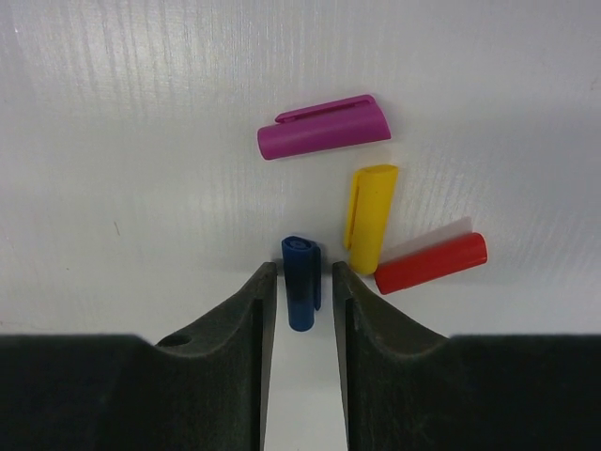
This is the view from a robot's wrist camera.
(1) If the red cap at (464, 253) slides right in the image, does the sideways gap between it and the blue cap at (301, 253) get smaller?
Solution: no
(2) Which direction, as seen by the camera, would carry the yellow cap at (372, 192) toward the red cap at (464, 253) rather than away from it: left or right?
Solution: right
(3) With y growing downward, would a filter keeping objects whose y is smaller than the y of the red cap at (464, 253) keep the magenta cap at (351, 121)?
Solution: yes
